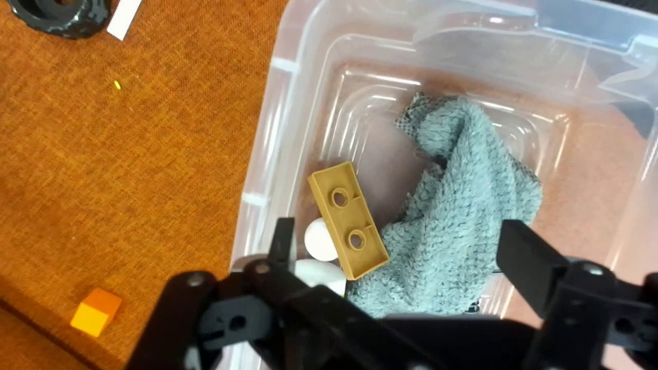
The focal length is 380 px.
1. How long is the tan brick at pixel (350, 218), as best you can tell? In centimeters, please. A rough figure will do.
Probably 9cm.
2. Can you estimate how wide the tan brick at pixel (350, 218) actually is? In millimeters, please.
Close to 38mm.
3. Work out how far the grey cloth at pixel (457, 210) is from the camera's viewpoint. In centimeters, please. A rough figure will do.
It's roughly 28cm from the lens.
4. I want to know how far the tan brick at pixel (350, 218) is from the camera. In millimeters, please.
301mm.
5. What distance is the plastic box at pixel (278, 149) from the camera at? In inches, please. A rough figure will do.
It's about 8in away.
